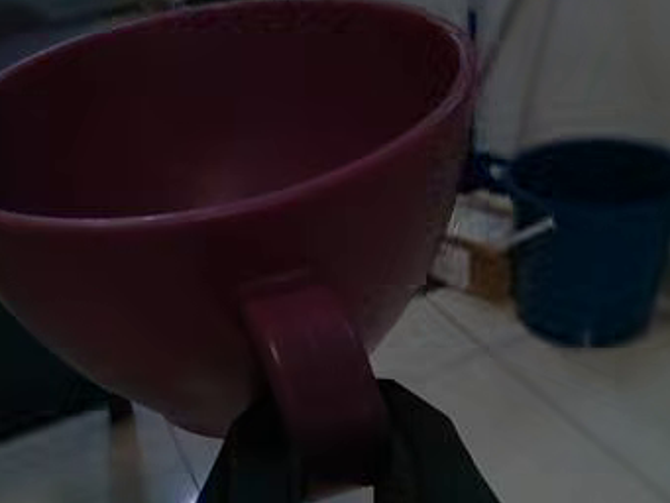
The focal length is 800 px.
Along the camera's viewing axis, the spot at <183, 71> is 173 millimetres out.
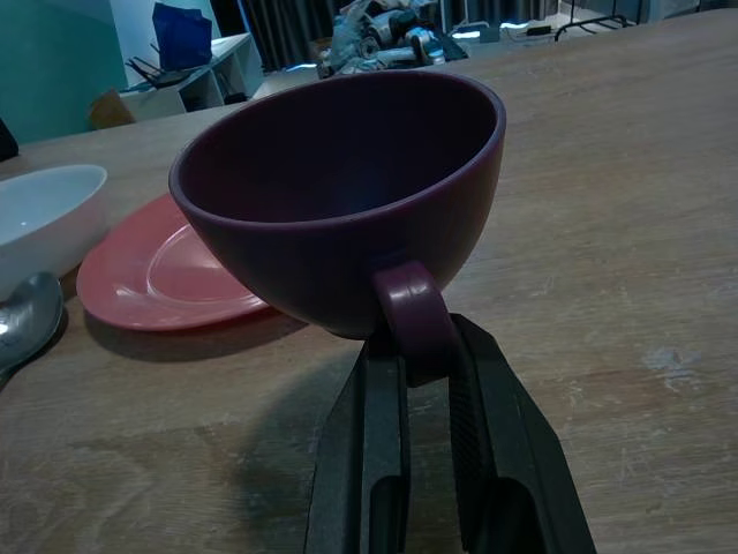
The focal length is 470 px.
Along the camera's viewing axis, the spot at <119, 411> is 200 millimetres out.
